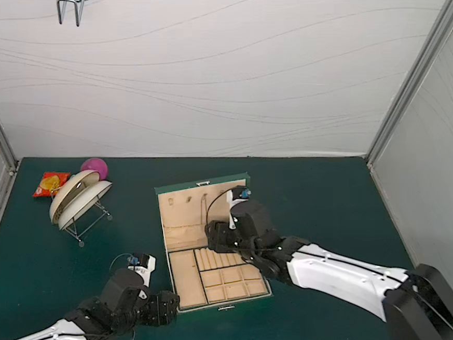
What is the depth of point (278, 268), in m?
0.659
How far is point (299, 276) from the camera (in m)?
0.631
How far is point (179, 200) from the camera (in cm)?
91.8
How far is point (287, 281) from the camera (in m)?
0.655
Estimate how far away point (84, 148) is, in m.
1.233
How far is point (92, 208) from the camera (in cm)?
106.7
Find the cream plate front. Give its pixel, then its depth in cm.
(96, 193), 91.7 cm
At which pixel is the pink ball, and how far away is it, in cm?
(97, 164), 114.5 cm
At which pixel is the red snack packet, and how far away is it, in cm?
(50, 182), 114.8 cm
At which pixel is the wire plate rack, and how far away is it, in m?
(98, 211), 1.078 m
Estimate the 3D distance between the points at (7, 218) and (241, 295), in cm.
69.4
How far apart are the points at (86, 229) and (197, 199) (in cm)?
32.4
